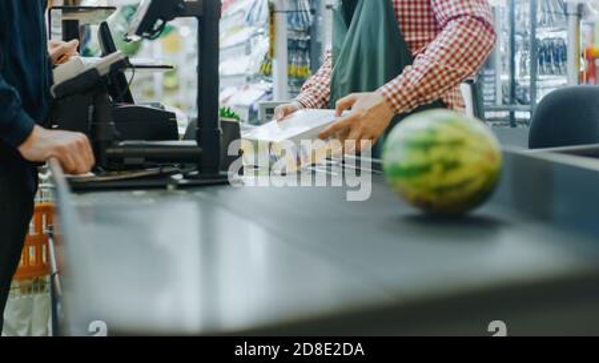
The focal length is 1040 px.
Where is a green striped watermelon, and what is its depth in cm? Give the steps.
Pixel: (442, 161)
Edges: (384, 150), (499, 173)
Span in the image = sqrt((499 - 384)^2 + (173 - 150)^2) = 117 px
Physical span ≈ 23.0 cm
Distance from the camera = focal length * physical span / span in the image = 1040 * 23.0 / 117 = 204.4 cm
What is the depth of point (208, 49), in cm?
269.9
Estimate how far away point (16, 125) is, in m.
2.722
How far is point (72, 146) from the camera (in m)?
2.607
